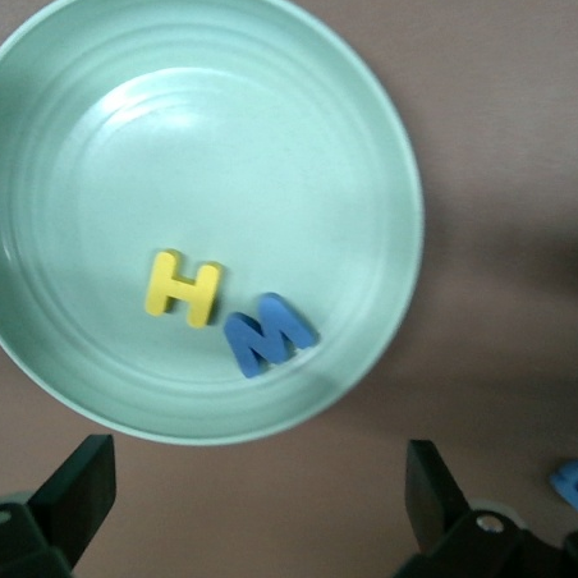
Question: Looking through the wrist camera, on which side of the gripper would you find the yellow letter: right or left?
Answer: Left

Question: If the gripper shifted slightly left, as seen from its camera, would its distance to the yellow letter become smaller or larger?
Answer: Smaller

